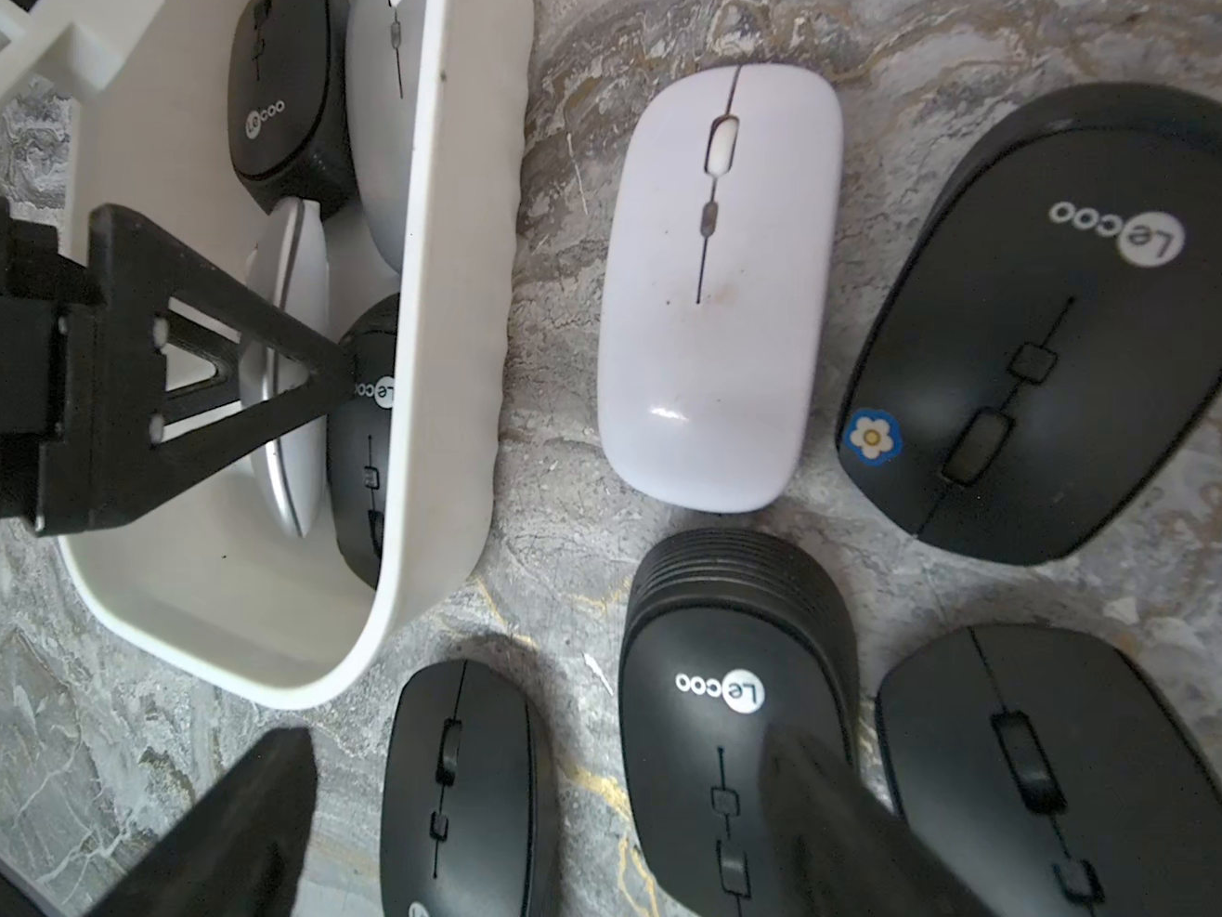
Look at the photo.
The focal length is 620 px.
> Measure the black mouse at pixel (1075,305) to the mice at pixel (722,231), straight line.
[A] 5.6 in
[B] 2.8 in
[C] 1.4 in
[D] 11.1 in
B
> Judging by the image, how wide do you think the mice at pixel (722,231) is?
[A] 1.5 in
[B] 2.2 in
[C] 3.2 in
B
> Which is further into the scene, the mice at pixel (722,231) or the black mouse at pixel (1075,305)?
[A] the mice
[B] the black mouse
A
